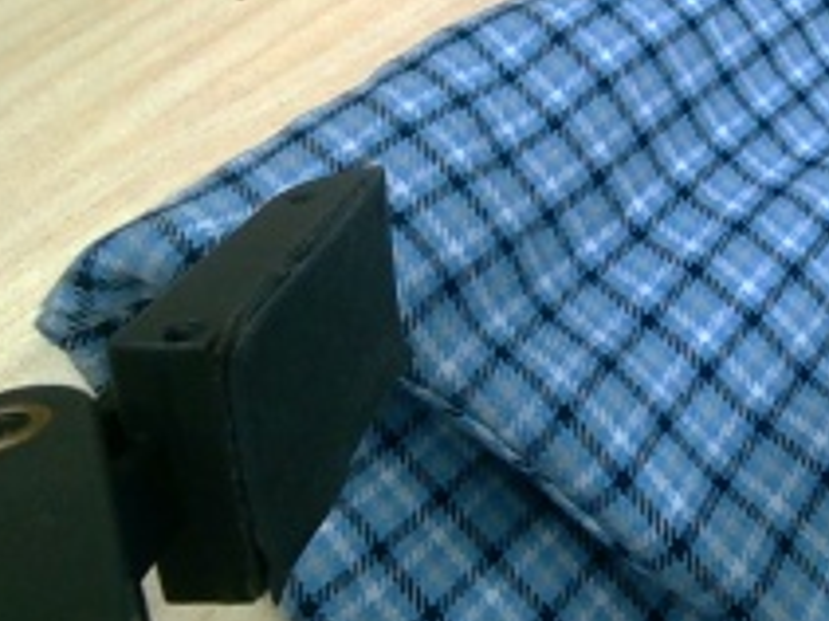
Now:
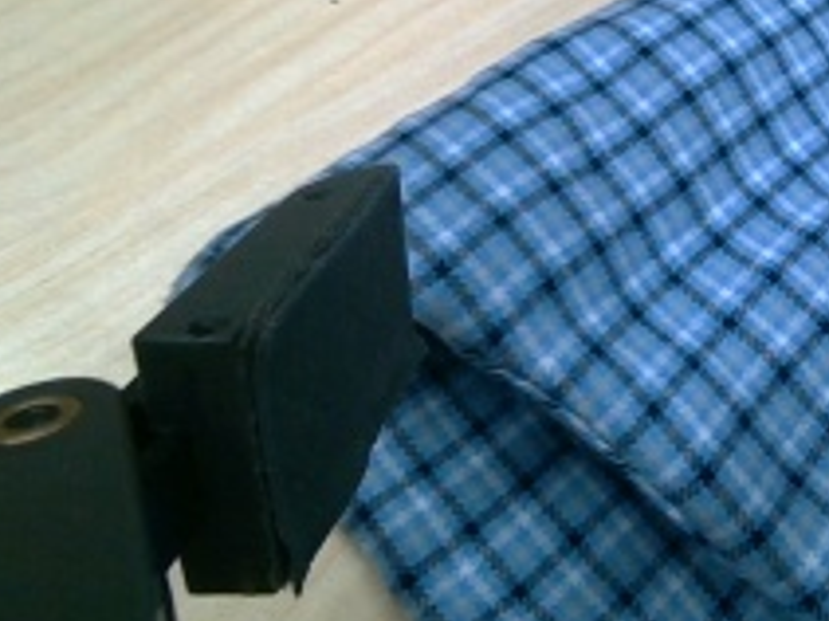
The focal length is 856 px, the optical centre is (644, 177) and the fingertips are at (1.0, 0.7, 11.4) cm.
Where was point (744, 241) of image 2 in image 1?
[667, 234]
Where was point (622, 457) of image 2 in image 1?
[532, 466]
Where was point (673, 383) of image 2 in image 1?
[586, 385]
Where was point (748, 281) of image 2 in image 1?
[669, 275]
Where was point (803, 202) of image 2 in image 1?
[730, 190]
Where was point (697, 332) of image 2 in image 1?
[613, 331]
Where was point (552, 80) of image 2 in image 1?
[458, 71]
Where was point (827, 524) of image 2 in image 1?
[754, 528]
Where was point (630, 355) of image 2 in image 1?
[539, 358]
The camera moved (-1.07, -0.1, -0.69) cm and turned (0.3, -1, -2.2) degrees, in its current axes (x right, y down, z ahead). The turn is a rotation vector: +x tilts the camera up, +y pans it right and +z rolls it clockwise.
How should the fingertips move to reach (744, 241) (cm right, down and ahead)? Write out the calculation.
Match in image 1: (667, 234)
Lens distortion: small
Corrected for the turn = (667, 234) rotated by (-0.3, 1, 2.2) degrees = (680, 240)
Shift in x = 680 - 744 = -64 px
Pixels from centre = 680 - 644 = 36 px
Depth = (focal length · move right - pixels from centre · move ahead) / shift = (856 · (-1.07) - 36 · (-0.69)) / (-64) = (-915.92 - (-24.84)) / (-64) = -891.08 / (-64) = 13.9 cm
Right of the camera = (x - centre x) · depth / focal length = (744 - 644) · 13.9 / 856 = 1.6 cm
Down from the camera = (y - centre y) · depth / focal length = (241 - 177) · 13.9 / 856 = 1.0 cm
From the fingertips = (right, down, depth) - fingertips = (1.6, 1.0, 13.9) - (1.0, 0.7, 11.4) = (0.6, 0.3, 2.5) cm
Between the fingers? no
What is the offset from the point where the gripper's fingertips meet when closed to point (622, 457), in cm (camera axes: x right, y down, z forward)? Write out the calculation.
Match in image 1: (532, 466)
Lens distortion: small
Corrected for the turn = (532, 466) rotated by (-0.3, 1, 2.2) degrees = (536, 466)
Shift in x = 536 - 622 = -86 px
Pixels from centre = 536 - 644 = -108 px
Depth = (focal length · move right - pixels from centre · move ahead) / shift = (856 · (-1.07) - (-108) · (-0.69)) / (-86) = (-915.92 - 74.52) / (-86) = -990.44 / (-86) = 11.5 cm
Right of the camera = (x - centre x) · depth / focal length = (622 - 644) · 11.5 / 856 = -0.3 cm
Down from the camera = (y - centre y) · depth / focal length = (457 - 177) · 11.5 / 856 = 3.8 cm
From the fingertips = (right, down, depth) - fingertips = (-0.3, 3.8, 11.5) - (1.0, 0.7, 11.4) = (-1.3, 3.1, 0.1) cm
Between the fingers? no
